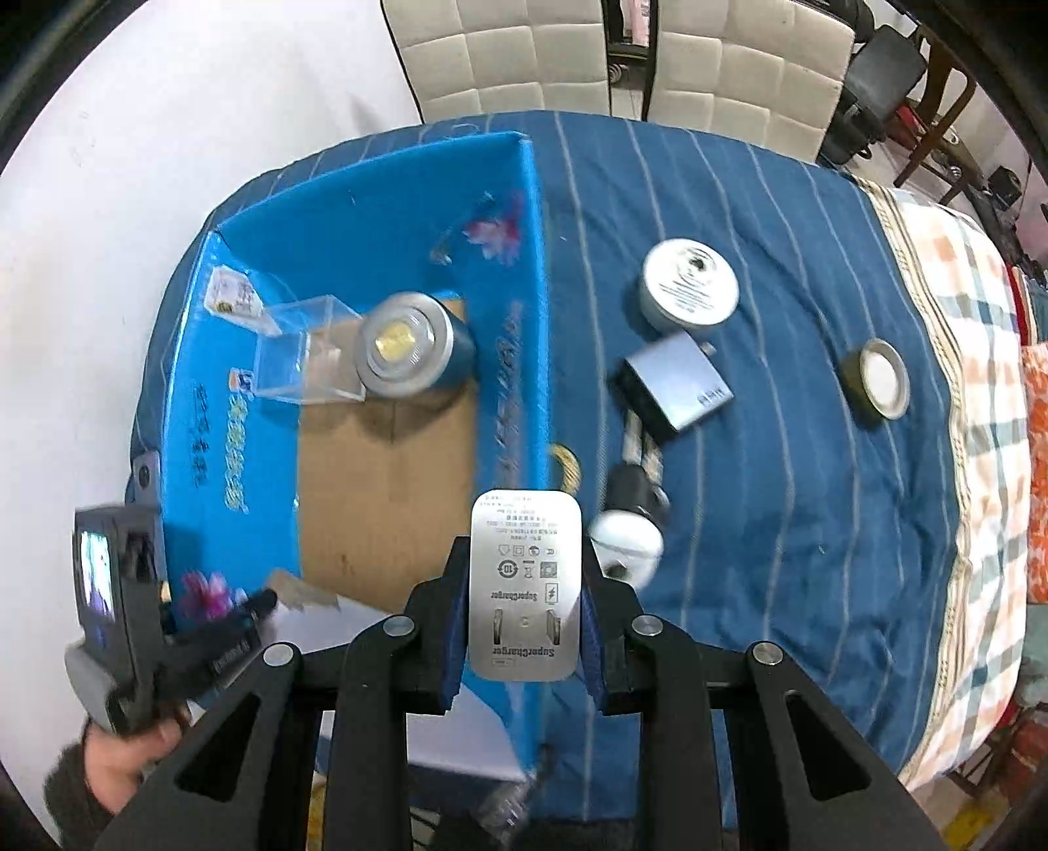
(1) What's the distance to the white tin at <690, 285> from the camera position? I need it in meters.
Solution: 0.25 meters
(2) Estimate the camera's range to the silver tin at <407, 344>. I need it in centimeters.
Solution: 23 centimeters
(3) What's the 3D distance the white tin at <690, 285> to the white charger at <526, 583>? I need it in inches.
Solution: 9 inches
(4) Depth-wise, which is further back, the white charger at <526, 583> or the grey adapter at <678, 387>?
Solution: the grey adapter
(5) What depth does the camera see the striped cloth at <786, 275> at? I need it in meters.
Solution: 0.26 meters
